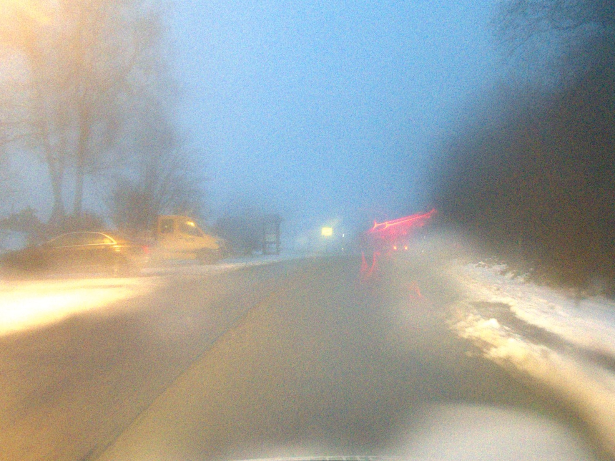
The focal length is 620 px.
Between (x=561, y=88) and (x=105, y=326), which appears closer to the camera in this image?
(x=105, y=326)

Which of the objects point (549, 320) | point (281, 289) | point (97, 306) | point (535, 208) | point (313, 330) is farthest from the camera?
point (281, 289)

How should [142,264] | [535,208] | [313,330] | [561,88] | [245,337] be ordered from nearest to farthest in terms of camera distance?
[245,337] < [313,330] < [561,88] < [535,208] < [142,264]

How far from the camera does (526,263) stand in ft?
61.2

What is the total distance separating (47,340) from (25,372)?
1.95 metres

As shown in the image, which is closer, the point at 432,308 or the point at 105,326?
the point at 105,326

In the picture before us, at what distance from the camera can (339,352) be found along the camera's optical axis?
795 centimetres

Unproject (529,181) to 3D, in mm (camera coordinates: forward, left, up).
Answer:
(13490, -4890, 1014)

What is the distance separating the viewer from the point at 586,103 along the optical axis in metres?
12.1

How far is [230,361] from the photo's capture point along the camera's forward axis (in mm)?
7236

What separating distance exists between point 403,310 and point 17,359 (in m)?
7.36

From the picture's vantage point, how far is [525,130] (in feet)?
44.4

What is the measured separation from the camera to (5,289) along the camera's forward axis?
16.6 m

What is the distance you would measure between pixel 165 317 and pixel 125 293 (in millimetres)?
3587

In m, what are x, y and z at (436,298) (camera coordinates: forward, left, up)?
(13.70, -2.87, -1.44)

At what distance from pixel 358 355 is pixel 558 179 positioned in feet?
25.6

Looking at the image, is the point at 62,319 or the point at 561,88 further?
the point at 561,88

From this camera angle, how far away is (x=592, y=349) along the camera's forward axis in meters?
7.86

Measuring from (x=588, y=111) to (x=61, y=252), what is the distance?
15.6m

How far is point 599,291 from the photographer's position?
13.3 metres

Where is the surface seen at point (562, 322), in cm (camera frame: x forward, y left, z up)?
(971, -403, -139)

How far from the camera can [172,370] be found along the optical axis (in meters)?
6.85

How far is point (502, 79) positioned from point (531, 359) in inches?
345
